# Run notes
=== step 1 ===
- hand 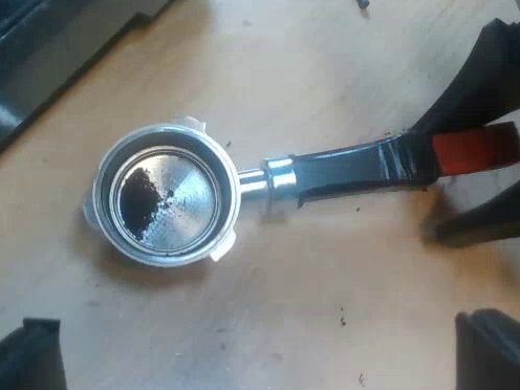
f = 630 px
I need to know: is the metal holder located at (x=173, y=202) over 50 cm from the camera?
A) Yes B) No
B) No
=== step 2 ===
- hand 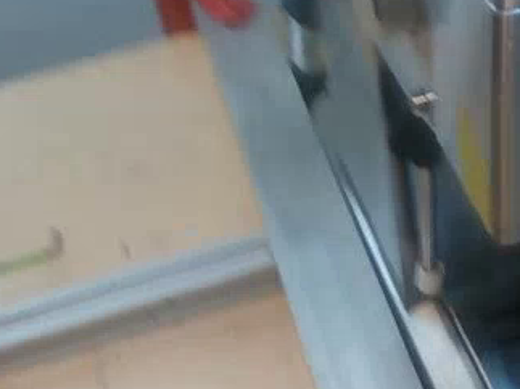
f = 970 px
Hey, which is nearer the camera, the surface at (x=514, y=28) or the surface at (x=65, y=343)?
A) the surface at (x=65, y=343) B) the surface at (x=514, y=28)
B) the surface at (x=514, y=28)
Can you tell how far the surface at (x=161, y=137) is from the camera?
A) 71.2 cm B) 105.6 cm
A) 71.2 cm
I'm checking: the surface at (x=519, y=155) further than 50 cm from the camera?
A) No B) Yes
A) No
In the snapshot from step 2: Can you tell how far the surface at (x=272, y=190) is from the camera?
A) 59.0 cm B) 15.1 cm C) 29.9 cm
A) 59.0 cm
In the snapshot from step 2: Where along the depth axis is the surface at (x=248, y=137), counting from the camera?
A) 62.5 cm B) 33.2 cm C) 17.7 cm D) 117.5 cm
A) 62.5 cm
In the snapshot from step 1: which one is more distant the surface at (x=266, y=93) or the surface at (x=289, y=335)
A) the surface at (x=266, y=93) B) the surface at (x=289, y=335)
A) the surface at (x=266, y=93)
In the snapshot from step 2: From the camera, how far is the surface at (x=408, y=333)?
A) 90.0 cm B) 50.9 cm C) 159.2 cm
B) 50.9 cm
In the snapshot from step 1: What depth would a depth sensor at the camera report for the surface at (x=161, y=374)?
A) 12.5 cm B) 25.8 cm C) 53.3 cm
B) 25.8 cm
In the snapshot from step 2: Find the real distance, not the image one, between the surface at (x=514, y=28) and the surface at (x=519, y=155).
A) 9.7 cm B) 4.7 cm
B) 4.7 cm
